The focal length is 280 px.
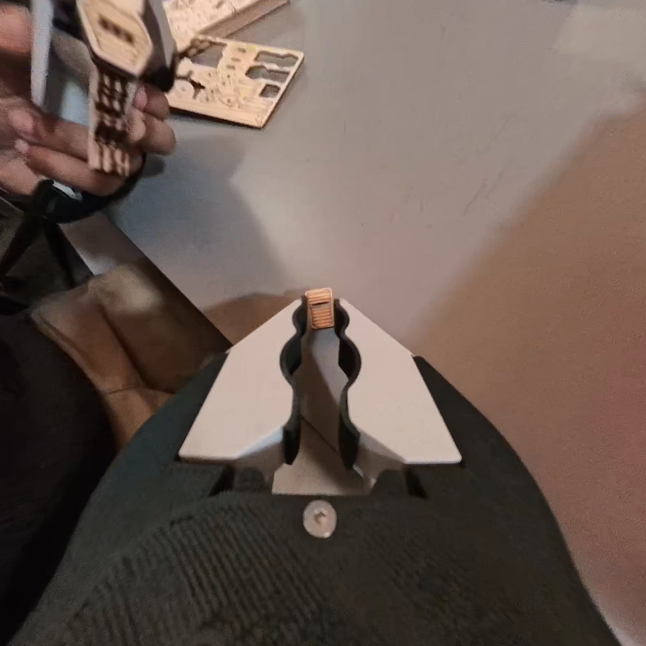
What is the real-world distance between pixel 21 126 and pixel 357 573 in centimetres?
24.7

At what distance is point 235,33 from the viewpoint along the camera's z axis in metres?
0.294

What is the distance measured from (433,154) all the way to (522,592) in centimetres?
23.0

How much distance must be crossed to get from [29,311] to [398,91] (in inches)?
16.35

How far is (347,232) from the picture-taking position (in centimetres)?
18.8

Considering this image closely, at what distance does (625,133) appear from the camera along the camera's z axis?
0.600ft

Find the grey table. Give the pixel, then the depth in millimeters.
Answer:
[440, 153], 200 millimeters

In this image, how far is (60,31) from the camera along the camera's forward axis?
0.482 ft

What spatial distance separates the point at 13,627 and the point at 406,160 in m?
0.355

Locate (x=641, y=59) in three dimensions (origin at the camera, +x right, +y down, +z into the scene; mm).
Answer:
(228, -188, 203)

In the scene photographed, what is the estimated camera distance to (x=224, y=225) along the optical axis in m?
0.205

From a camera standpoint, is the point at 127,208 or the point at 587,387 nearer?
the point at 587,387

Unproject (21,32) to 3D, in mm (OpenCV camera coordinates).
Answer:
(-131, -126, 121)

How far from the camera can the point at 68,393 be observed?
0.217m

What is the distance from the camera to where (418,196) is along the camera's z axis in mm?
190

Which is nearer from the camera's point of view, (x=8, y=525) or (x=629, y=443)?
(x=629, y=443)

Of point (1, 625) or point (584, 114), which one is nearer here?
point (1, 625)

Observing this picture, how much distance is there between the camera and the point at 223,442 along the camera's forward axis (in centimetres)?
6.6
